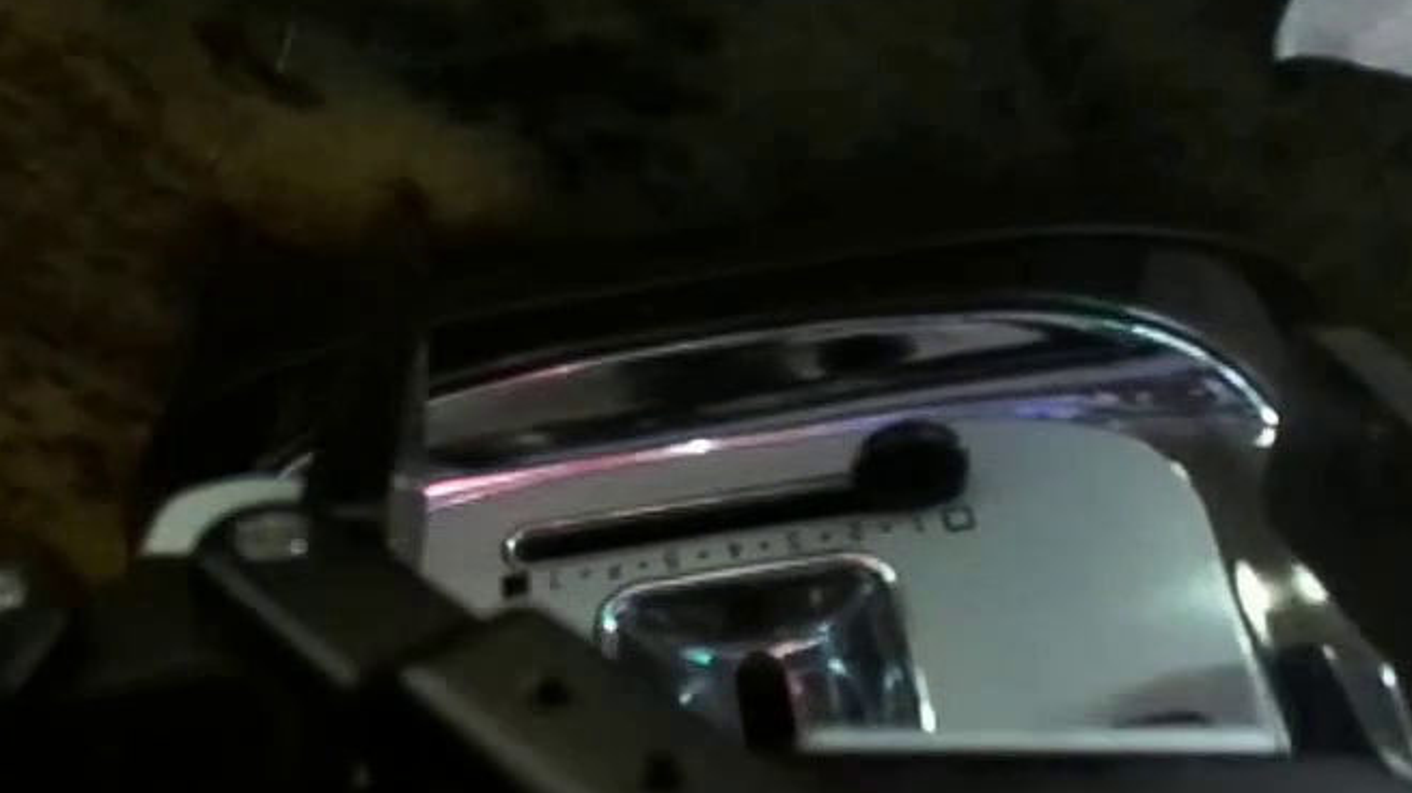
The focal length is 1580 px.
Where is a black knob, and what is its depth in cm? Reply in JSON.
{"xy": [912, 468], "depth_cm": 19.0}
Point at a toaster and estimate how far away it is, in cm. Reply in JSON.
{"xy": [1072, 580], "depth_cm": 18.0}
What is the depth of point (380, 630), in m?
0.10
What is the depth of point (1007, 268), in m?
0.20
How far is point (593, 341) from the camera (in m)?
0.20
